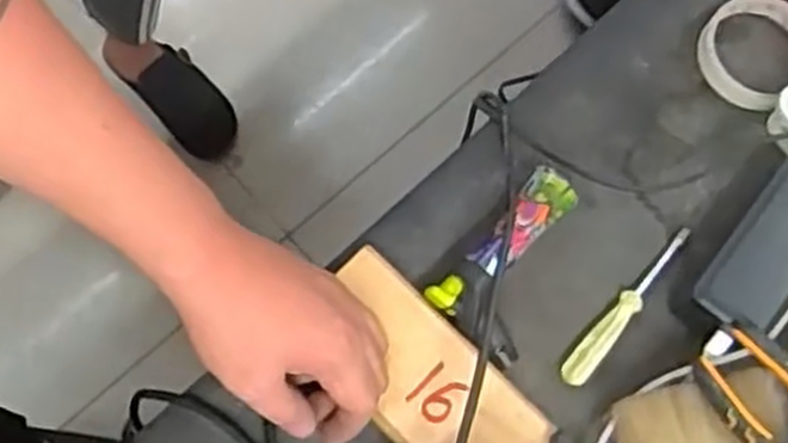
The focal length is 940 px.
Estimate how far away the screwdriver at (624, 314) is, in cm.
63.8
